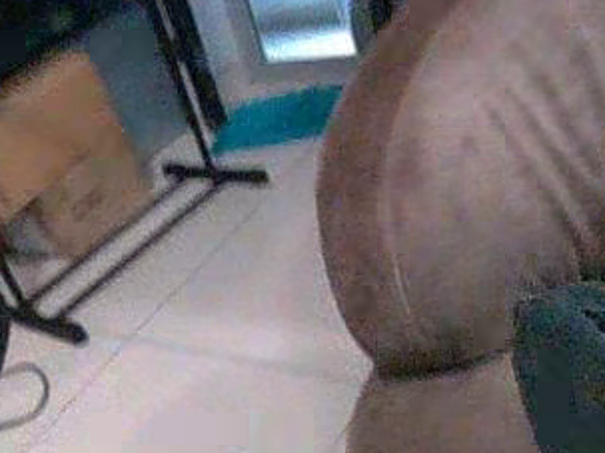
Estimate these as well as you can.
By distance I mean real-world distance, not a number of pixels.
The segment joining the spot at pixel <436, 440> and the spot at pixel <532, 154> has a length of 28.6cm.
The spot at pixel <536, 198> has a depth from the camera of 81.9cm.
The spot at pixel <400, 212> lies at a distance from the spot at pixel <486, 432> of about 20.4cm.
The depth of the spot at pixel <436, 440> is 72.5cm.
